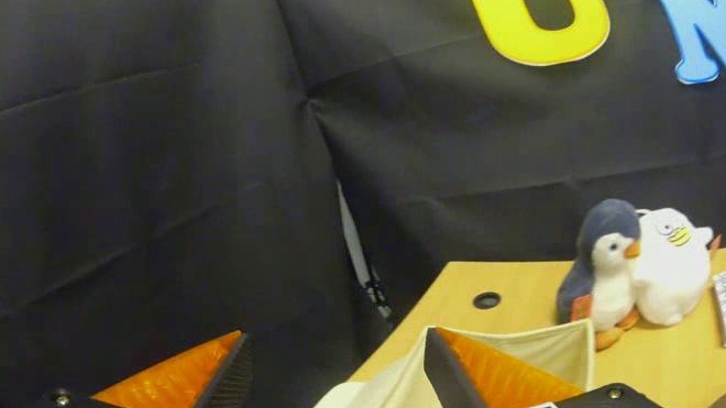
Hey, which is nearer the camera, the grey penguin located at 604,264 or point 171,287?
the grey penguin located at 604,264

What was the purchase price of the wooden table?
The price of the table cannot be determined from the photo.

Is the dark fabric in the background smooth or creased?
Creased

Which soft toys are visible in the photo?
A penguin and a white bird

